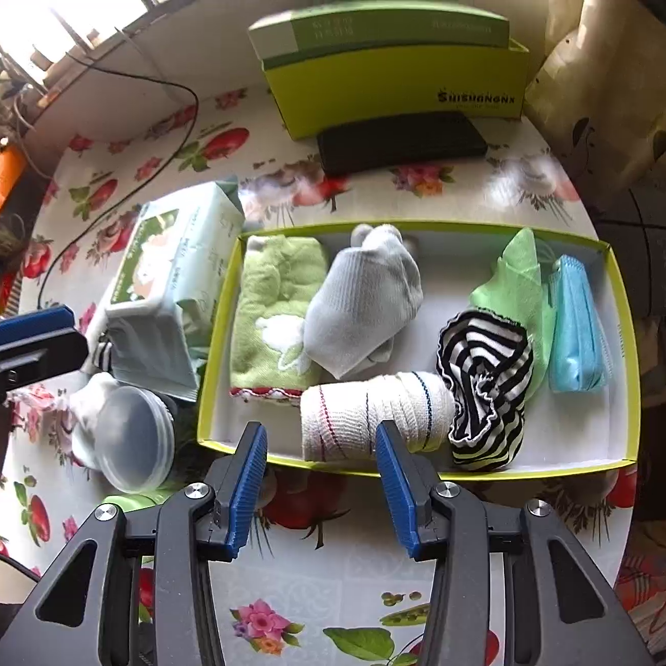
### If the blue mask should be pushed away from the rolled white bandage, do the fingers go on its left or right side in the camera image?
left

### Which side of the blue mask, left or right from the camera's view, is farther from the rolled white bandage for a hand to reach in?
right

